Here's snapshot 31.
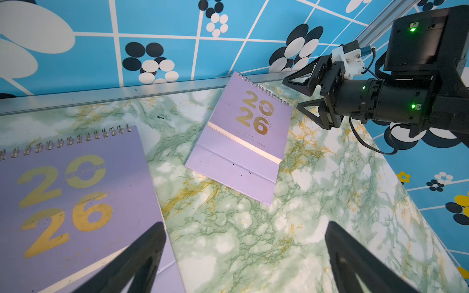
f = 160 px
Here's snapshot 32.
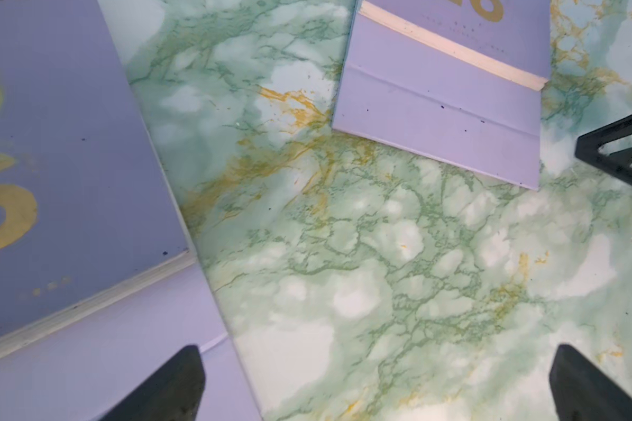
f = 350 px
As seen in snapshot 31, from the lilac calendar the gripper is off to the right.
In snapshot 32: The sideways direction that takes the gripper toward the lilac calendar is right.
